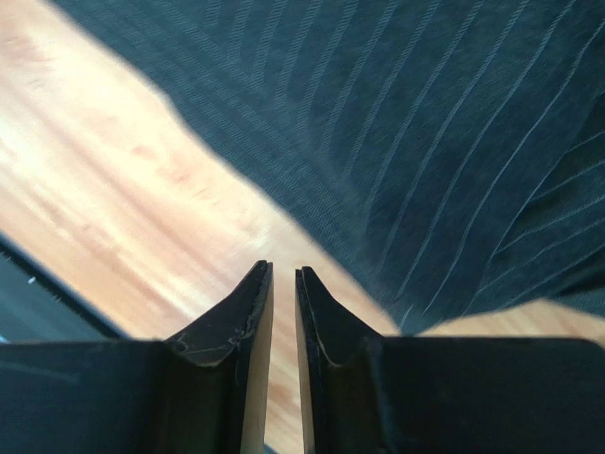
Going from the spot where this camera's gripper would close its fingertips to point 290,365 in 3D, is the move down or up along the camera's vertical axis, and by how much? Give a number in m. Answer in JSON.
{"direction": "down", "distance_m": 0.079}

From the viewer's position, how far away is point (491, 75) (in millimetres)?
141

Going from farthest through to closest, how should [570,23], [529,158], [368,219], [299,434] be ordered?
[299,434], [368,219], [529,158], [570,23]

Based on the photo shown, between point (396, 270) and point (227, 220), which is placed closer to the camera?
point (396, 270)

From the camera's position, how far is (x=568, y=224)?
0.163 m

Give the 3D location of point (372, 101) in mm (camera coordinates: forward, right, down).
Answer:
(152, 26, -47)

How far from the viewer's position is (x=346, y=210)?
0.184 metres

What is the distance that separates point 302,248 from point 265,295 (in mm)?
109

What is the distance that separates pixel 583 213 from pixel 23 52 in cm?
27.6

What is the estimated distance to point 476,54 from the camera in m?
0.139

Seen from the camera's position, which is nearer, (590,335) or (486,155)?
(486,155)

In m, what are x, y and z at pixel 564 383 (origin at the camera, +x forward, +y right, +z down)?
(0.033, 0.021, 0.012)

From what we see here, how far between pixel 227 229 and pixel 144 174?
57mm

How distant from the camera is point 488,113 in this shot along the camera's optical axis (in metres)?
0.147

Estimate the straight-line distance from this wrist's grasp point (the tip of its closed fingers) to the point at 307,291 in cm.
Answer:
3.8

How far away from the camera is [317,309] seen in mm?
99

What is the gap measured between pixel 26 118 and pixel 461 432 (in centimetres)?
28.0

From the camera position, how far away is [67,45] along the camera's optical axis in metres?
0.198

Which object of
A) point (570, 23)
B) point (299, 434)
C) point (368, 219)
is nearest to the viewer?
point (570, 23)

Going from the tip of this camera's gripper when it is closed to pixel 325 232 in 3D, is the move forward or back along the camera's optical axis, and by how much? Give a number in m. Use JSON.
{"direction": "forward", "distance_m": 0.050}

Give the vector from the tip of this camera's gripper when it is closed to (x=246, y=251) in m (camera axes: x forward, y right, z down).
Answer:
(0.087, -0.025, -0.002)

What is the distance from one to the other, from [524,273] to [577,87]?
0.079 m

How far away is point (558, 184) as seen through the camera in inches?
6.13

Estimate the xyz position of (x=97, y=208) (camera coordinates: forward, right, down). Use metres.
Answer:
(0.256, -0.132, -0.012)

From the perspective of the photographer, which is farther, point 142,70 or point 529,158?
point 142,70

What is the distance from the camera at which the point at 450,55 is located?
0.140 metres

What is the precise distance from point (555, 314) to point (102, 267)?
0.281m
